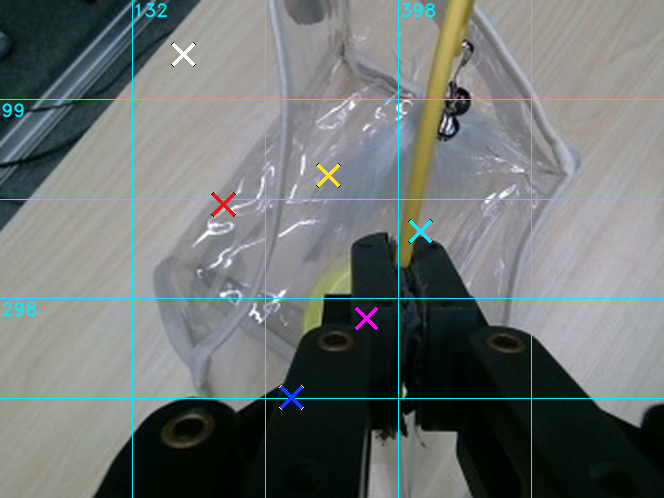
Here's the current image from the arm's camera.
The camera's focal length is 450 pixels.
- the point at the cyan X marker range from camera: 37.4 centimeters
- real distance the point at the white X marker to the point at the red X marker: 15.0 centimeters
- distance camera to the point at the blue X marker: 6.1 centimeters
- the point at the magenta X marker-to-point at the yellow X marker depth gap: 30.3 centimeters
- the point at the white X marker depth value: 42.0 centimeters
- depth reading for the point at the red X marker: 39.1 centimeters
